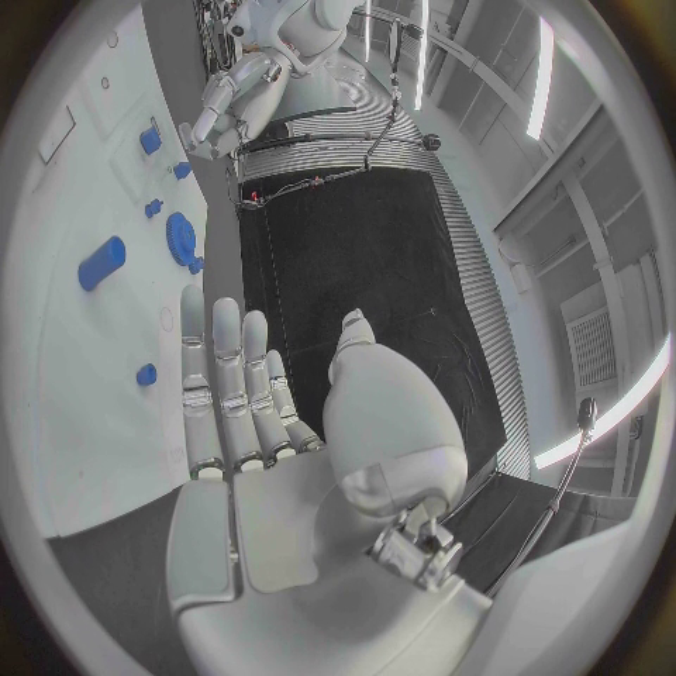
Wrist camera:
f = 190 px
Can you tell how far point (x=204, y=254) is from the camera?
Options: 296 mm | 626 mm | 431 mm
296 mm
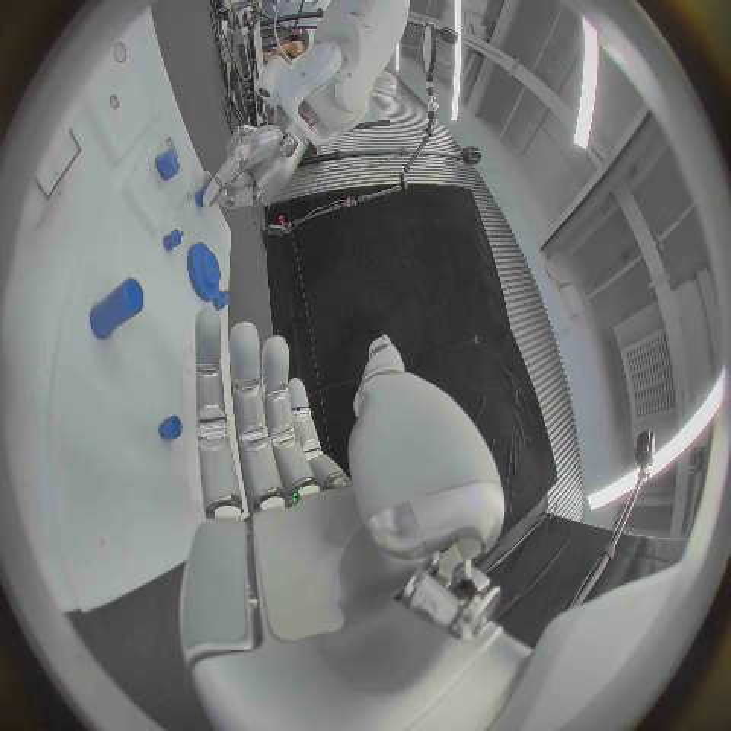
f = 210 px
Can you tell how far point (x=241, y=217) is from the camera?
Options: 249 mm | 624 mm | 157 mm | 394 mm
394 mm
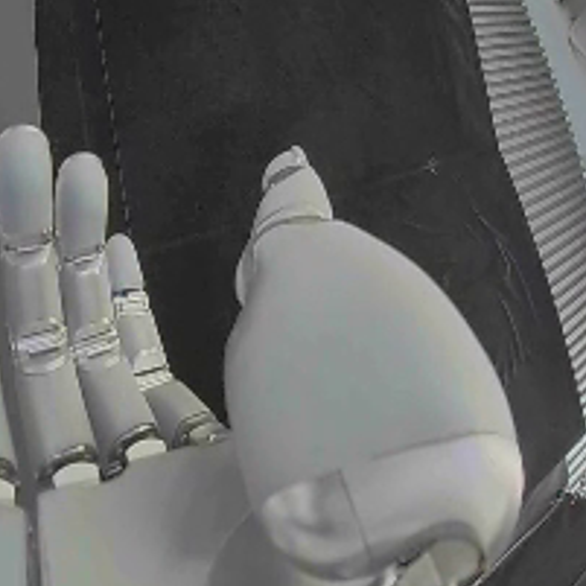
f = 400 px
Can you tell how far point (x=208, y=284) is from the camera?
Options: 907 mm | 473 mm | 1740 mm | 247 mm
907 mm
